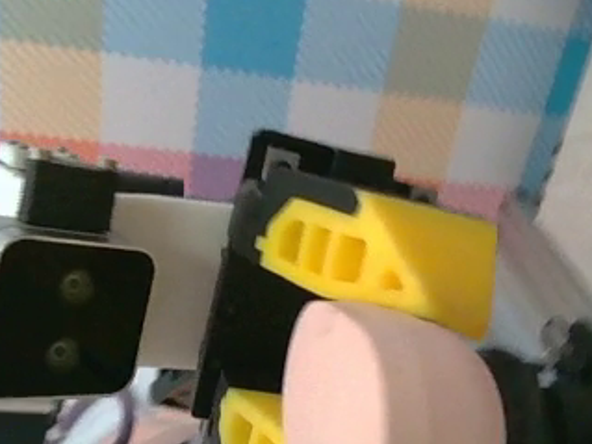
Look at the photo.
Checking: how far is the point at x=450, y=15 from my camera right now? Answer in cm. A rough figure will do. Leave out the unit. 69
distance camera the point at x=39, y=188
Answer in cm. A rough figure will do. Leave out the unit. 19
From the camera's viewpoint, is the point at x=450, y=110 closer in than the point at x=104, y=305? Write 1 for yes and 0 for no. 0
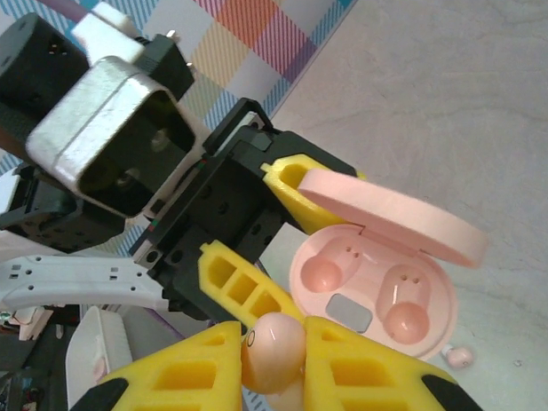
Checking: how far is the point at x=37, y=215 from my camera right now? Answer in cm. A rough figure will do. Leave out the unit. 23
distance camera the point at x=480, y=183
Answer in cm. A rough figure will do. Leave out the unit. 37
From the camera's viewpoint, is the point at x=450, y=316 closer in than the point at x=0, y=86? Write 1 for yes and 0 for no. 1
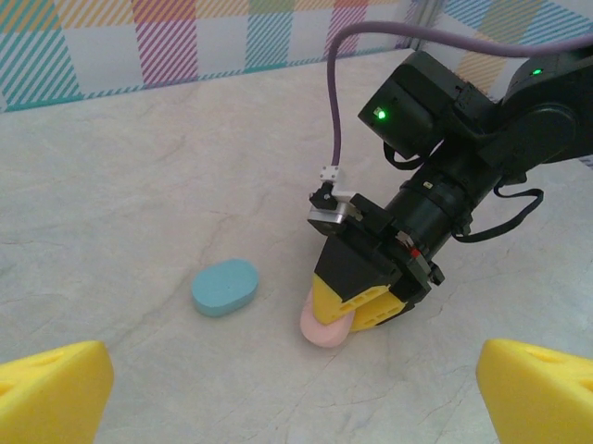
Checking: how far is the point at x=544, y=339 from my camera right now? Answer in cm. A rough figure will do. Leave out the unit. 36
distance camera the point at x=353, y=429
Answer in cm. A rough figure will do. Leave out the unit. 28
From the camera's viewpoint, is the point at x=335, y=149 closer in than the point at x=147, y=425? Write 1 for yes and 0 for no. 0
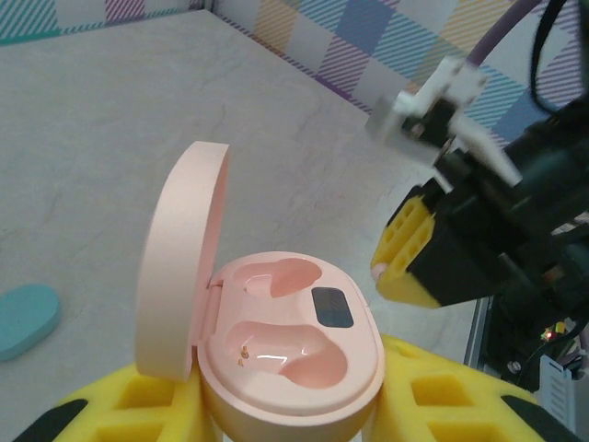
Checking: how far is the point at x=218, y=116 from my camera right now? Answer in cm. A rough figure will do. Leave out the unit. 54
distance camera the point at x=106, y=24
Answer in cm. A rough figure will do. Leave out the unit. 63
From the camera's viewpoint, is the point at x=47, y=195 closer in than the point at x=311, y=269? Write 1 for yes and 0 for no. 0
